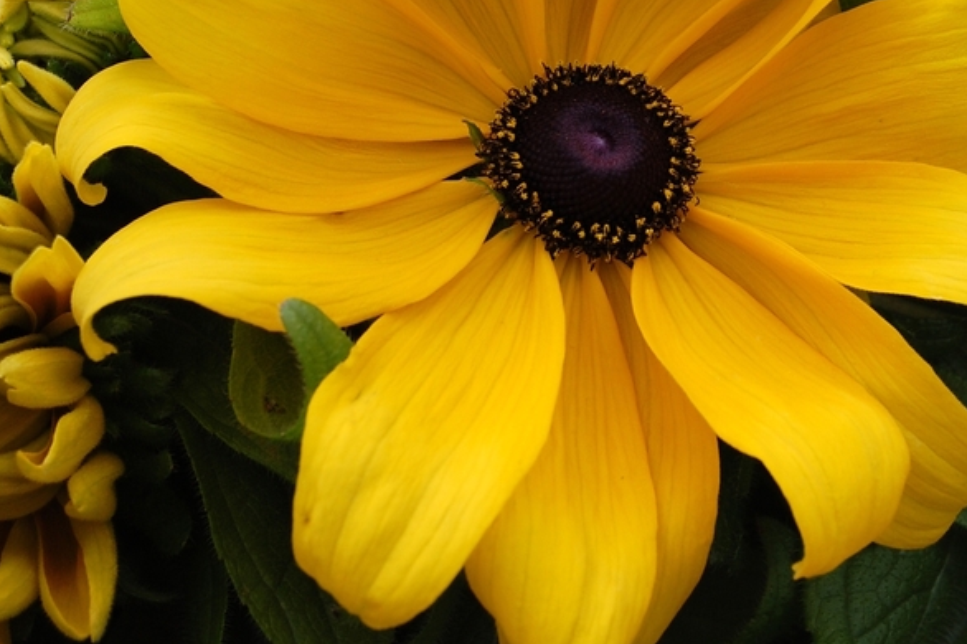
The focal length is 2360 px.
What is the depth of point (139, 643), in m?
0.248
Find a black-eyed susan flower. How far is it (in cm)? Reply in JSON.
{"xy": [589, 184], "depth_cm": 23.3}
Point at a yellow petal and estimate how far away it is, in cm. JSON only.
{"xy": [576, 527], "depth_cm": 20.7}
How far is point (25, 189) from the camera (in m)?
0.212
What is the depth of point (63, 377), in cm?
21.2
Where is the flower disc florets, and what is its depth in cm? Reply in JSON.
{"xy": [591, 161], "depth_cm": 23.3}
